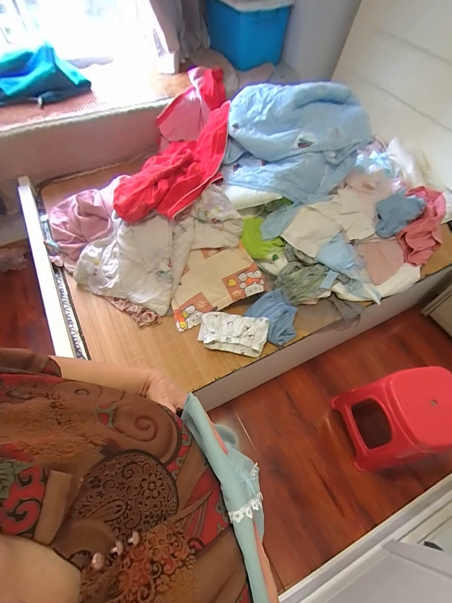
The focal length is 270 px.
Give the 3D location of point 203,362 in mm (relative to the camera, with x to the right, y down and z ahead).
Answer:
(-85, 243, 1023)

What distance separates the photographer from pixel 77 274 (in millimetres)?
1235

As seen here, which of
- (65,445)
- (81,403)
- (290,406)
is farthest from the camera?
(290,406)

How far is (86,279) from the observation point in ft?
3.928

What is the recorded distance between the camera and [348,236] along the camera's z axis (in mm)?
1181

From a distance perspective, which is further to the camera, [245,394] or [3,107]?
[3,107]

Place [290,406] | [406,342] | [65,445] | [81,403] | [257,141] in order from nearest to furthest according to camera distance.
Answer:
[65,445]
[81,403]
[257,141]
[290,406]
[406,342]

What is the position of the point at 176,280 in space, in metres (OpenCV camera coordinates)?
(-0.203, -0.075, 1.150)

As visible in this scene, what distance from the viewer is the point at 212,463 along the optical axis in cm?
28.9

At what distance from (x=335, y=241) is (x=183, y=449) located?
1.094 m

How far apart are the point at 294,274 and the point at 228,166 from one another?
51.8 centimetres

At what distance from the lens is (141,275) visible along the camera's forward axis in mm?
1165

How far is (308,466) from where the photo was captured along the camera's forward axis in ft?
3.752

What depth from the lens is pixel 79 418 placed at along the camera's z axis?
0.803 ft

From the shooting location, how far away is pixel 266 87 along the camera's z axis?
112.1cm

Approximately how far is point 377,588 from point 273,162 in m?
1.508

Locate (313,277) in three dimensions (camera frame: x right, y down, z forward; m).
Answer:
(0.365, -0.089, 1.126)

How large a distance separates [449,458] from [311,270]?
4.268 feet

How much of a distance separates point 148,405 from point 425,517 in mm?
1279

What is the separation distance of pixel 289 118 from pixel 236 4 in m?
1.338

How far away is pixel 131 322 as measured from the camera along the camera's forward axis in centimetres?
112.7

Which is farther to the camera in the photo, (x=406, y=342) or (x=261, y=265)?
(x=406, y=342)
